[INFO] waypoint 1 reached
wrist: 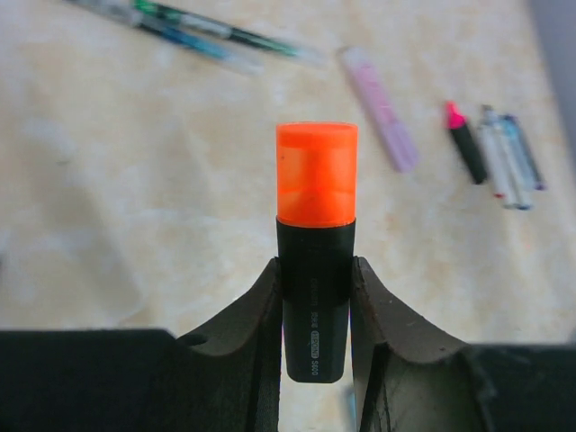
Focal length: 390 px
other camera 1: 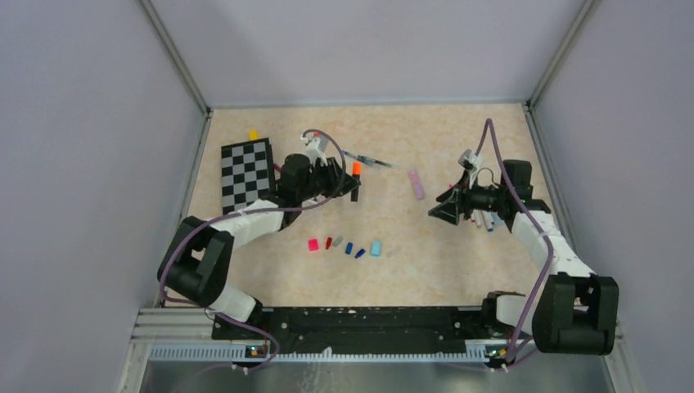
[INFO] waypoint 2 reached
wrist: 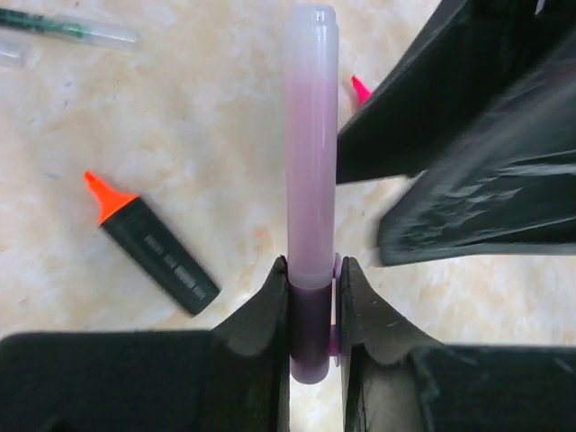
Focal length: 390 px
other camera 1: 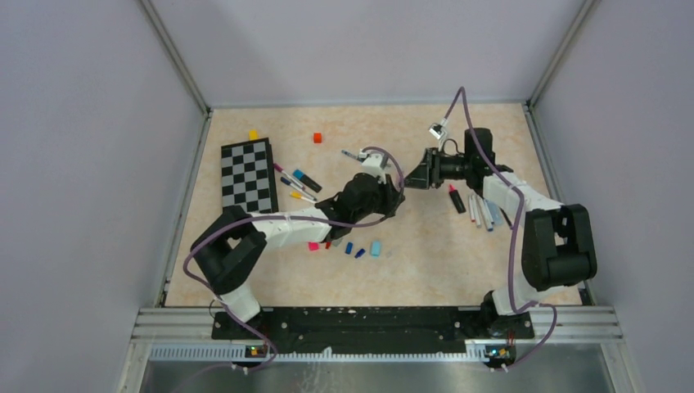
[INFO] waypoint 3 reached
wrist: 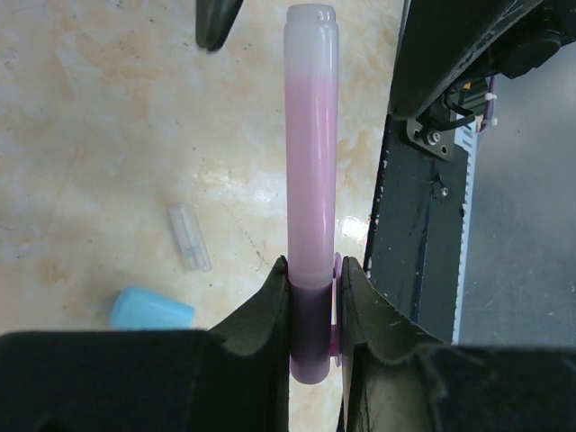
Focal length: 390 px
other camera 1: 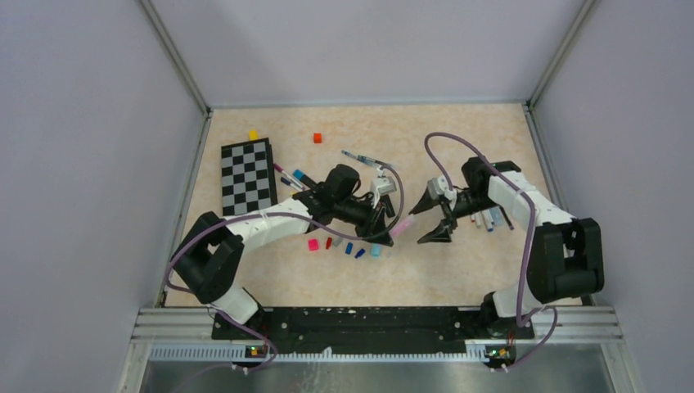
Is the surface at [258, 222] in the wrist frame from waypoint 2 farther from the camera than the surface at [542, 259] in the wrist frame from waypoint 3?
Nope.
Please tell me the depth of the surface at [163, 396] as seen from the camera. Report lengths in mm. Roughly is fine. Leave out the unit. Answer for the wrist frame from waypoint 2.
32
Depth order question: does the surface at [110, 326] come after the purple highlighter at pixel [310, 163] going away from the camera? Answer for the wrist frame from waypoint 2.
Yep.
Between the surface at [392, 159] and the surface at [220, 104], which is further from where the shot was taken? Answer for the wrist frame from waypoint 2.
surface at [220, 104]
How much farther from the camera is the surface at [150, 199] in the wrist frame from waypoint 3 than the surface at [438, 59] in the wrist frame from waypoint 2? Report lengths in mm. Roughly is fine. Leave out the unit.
117
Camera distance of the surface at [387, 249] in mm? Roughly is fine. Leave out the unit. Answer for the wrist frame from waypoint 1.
338
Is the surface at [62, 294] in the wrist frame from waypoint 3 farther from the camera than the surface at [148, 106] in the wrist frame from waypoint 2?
Nope.
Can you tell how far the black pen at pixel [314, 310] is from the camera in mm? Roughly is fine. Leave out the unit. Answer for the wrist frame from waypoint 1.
142
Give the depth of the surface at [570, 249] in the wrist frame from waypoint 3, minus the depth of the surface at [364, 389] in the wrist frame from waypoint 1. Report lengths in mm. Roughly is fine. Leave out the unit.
426
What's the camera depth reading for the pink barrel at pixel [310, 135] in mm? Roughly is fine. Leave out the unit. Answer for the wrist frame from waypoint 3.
103
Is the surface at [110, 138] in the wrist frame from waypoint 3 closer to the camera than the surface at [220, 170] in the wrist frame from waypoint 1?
Yep.
